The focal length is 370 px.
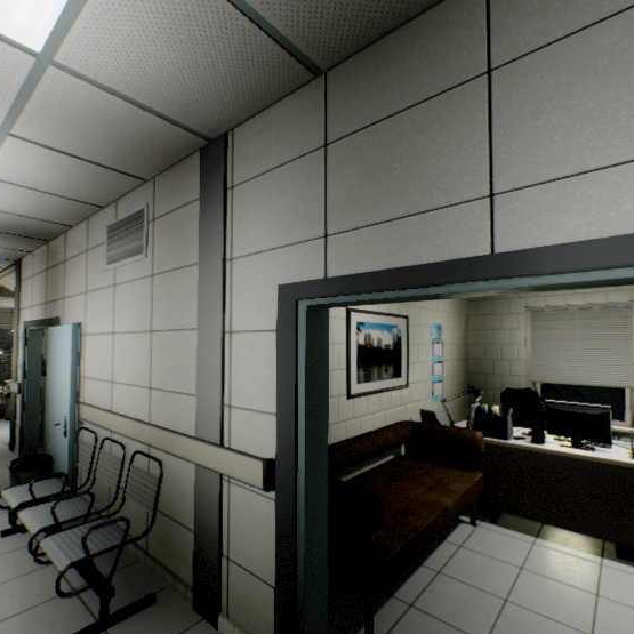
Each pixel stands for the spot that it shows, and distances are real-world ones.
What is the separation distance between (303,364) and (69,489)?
3016mm

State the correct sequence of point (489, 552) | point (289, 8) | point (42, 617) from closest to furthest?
point (289, 8) < point (42, 617) < point (489, 552)

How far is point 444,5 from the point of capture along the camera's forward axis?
1.59m

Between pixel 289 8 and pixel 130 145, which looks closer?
pixel 289 8

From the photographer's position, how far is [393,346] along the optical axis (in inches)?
169

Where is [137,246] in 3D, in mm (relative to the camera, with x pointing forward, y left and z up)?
(3386, 1649, 643)

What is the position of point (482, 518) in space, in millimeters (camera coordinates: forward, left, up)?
(3831, -1769, -2155)

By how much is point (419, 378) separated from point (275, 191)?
3444 millimetres

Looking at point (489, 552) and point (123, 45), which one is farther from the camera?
point (489, 552)

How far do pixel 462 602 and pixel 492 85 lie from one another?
3.17 m

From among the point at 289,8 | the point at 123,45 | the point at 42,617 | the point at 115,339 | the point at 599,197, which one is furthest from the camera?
the point at 115,339

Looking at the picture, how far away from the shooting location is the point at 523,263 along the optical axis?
1.30 meters

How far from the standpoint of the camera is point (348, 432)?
3569mm

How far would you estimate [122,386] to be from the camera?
348 centimetres

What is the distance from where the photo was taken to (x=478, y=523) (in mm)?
3706

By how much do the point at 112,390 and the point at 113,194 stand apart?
1.92 metres

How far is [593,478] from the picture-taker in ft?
10.6

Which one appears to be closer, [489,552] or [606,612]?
[606,612]

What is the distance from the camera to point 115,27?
172 cm

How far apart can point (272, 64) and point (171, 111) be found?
30.4 inches

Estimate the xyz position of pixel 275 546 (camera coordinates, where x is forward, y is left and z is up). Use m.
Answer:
(2.00, 0.23, -1.29)

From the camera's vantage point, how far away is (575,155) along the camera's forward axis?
125 cm

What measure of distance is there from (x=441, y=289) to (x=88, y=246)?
4251 mm
